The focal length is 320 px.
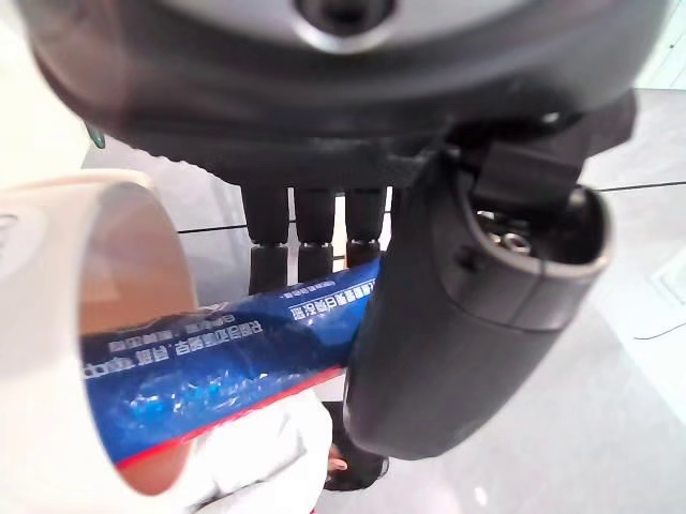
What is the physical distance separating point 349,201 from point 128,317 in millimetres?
96

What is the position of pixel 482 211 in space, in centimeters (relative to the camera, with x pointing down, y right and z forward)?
(-1.0, 2.2, 5.3)

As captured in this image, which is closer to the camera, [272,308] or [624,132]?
[624,132]

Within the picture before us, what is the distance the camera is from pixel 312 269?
0.15 m

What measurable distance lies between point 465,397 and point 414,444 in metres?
0.02

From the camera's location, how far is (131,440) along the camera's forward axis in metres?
0.07

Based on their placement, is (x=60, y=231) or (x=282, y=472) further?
(x=282, y=472)

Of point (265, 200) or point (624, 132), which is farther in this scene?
point (265, 200)

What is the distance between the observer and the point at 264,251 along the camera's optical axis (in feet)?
0.47

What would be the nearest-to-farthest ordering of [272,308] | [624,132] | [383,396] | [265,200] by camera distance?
[624,132] → [383,396] → [272,308] → [265,200]

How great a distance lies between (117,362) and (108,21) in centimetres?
6.5

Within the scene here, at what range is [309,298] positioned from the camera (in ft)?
0.34

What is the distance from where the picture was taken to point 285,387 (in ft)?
0.29

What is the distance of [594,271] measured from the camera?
0.153 ft

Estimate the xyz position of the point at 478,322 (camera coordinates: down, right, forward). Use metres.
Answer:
(0.008, 0.021, 0.052)

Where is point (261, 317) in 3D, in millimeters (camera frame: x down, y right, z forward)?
(14, -24, 93)

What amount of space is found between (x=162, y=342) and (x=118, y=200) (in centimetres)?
4.1

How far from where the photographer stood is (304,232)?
0.503 ft

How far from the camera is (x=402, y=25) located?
0.125 feet

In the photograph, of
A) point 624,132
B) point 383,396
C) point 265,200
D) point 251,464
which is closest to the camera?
point 624,132

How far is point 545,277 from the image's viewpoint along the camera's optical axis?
0.05 m

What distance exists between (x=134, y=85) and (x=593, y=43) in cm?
6.1

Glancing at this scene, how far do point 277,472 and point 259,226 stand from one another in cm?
64.0
